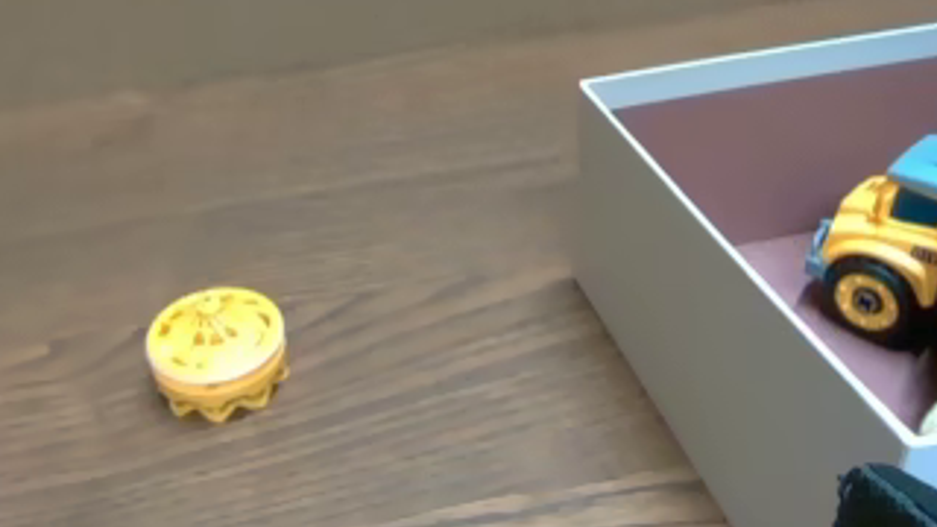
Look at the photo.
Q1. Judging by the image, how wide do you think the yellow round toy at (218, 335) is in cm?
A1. 4.9 centimetres.

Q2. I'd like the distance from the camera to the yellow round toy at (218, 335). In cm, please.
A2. 34.9 centimetres.

